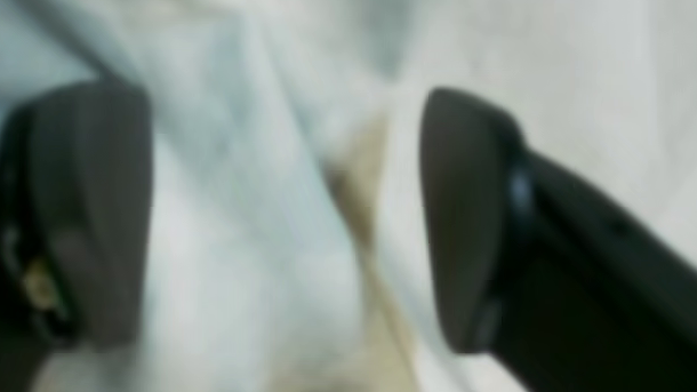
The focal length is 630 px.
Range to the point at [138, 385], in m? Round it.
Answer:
Approximately 0.13 m.
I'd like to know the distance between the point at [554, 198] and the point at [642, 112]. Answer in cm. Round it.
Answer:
Around 11 cm.
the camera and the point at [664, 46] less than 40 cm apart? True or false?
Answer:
true
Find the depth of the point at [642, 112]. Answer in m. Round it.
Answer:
Estimated at 0.18 m.
